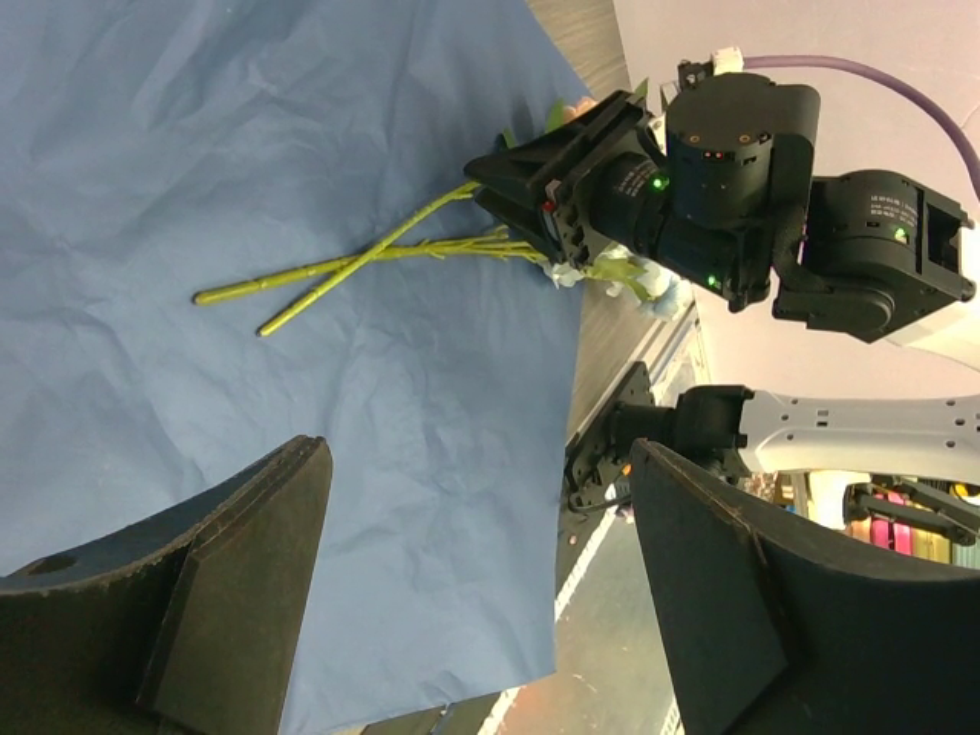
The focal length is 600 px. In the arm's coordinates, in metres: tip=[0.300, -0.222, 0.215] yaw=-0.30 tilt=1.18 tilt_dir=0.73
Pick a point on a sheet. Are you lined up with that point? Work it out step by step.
Sheet: pixel (195, 144)
Where the gripper would land if lowered straight down: (139, 419)
Offset right in the image ≈ 0.020 m
Offset up in the image ≈ 0.134 m
Image right, in the arm's axes = (cos(yaw), sin(yaw)) = (cos(-0.30), sin(-0.30)) = (0.955, -0.296)
Image up, in the arm's axes = (-sin(yaw), cos(yaw)) = (0.296, 0.955)
Move = offset right × image right + offset up × image up = 0.020 × (0.955, -0.296) + 0.134 × (0.296, 0.955) = (0.059, 0.122) m
Goal = tip + move = (0.300, -0.222) + (0.059, 0.122) = (0.359, -0.100) m
Distance to move = √(0.059² + 0.122²) = 0.136 m
Lined up (within 0.02 m)? 0.136 ≥ 0.02, so no
